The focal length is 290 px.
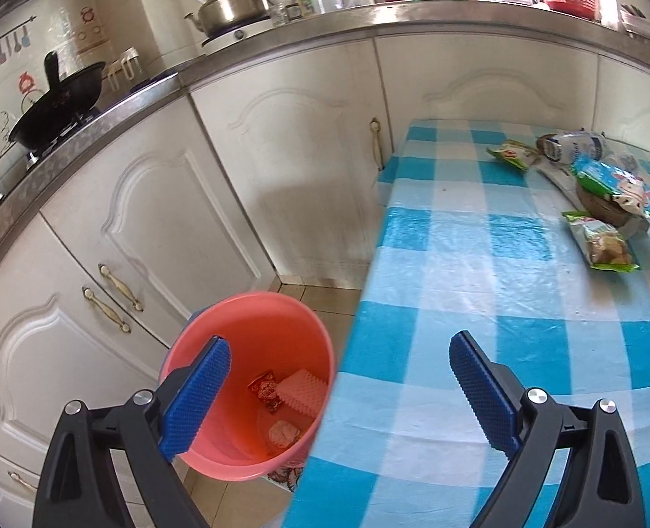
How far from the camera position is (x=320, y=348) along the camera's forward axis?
35.8cm

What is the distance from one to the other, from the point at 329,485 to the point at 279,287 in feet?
2.969

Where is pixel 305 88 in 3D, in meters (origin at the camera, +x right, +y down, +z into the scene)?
(-0.040, -0.322, 0.453)

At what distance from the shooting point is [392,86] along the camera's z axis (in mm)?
405

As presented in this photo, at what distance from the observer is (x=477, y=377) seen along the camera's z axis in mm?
82

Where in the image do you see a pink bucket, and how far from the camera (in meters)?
(251, 387), 0.445 meters

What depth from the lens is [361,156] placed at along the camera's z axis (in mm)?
533

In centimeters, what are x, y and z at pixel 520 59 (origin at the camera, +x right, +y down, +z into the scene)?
(30.5, -32.5, 28.3)

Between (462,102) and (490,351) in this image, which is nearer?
(490,351)

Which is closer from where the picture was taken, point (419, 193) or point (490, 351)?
point (490, 351)

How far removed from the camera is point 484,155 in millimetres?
310

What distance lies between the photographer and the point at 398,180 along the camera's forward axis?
30.7cm

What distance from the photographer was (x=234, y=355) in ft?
1.295

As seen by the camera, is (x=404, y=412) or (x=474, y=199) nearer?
(x=404, y=412)

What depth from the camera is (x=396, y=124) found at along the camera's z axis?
45.9cm

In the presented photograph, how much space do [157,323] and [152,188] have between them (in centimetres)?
27.6

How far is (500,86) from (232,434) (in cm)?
69.3

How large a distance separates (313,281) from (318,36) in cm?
72.9
